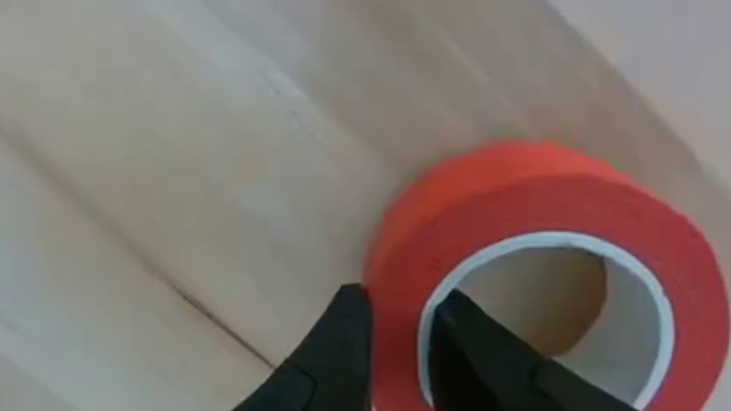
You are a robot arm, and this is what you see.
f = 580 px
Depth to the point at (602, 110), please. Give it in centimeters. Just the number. 12.3
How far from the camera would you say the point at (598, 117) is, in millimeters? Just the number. 123
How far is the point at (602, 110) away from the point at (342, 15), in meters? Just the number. 0.057
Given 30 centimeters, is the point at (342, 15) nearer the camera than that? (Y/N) Y.
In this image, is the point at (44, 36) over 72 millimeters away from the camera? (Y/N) Y.
